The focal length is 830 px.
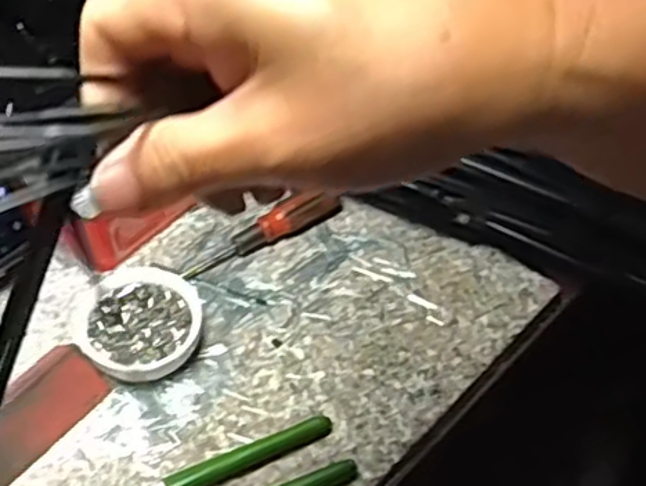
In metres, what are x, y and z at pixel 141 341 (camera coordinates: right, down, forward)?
(-0.108, 0.059, 0.490)

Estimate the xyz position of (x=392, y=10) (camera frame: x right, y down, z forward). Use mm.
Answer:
(15, -51, 197)

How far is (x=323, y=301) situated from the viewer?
21.19 inches

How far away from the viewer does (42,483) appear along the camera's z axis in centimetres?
44.2

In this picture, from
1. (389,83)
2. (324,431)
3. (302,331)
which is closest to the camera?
(389,83)

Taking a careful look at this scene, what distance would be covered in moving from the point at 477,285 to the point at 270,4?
38.3cm

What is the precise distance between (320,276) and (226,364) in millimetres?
93

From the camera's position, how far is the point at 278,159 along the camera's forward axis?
20.9 centimetres

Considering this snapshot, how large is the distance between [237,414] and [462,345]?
14.8cm

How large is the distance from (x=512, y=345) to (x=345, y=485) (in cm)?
15.0

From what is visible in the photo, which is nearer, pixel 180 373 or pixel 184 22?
pixel 184 22

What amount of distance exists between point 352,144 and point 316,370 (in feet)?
1.030

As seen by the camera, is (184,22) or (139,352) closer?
(184,22)

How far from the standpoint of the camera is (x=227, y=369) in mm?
498

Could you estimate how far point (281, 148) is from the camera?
0.207 meters

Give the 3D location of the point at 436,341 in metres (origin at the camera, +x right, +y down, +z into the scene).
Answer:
(0.071, 0.062, 0.520)

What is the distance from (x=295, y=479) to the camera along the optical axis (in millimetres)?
439

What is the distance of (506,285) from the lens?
1.816ft

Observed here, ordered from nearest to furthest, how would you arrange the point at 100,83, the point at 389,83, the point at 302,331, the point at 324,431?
the point at 389,83
the point at 100,83
the point at 324,431
the point at 302,331

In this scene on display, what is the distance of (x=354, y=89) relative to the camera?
198 mm

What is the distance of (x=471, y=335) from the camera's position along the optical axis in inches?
20.60

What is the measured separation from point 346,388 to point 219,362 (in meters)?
0.079

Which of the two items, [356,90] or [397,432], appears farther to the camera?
[397,432]
